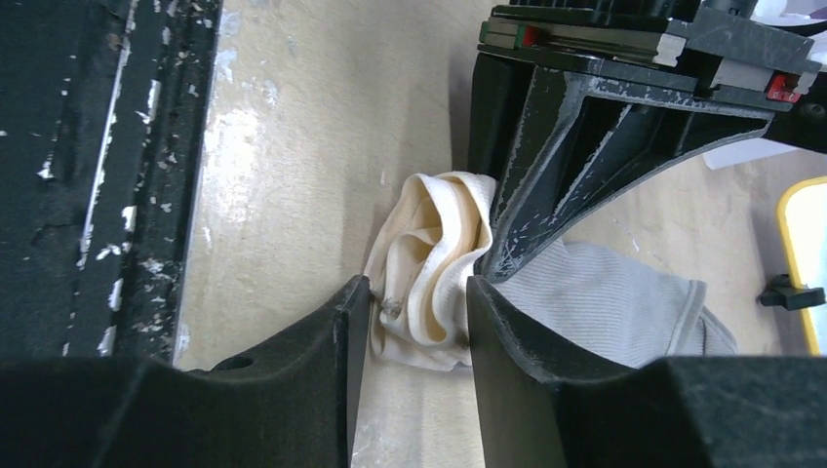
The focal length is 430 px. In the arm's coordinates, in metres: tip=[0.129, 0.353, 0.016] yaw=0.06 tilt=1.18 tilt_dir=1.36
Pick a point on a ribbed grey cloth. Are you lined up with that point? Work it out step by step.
Ribbed grey cloth: at (627, 309)
Where the gripper would land if lowered straight down: (417, 284)
Offset right in the picture ≈ 0.145 m
Offset up in the picture ≈ -0.007 m
Picture right, in the arm's axes = (cos(yaw), sin(yaw)) = (cos(0.06), sin(0.06)) = (0.998, 0.060)
Picture up, in the arm's axes = (-sin(yaw), cos(yaw)) = (-0.060, 0.998)
Move = offset right × picture right + offset up × picture up = 0.145 × (0.998, 0.060) + (-0.007) × (-0.060, 0.998) = (0.145, 0.002) m
Goal = tip + move = (0.129, 0.353) + (0.145, 0.002) = (0.274, 0.355) m
Length of the move = √(0.145² + 0.002²) = 0.145 m
Lined up (within 0.02 m)? 0.145 ≥ 0.02, so no
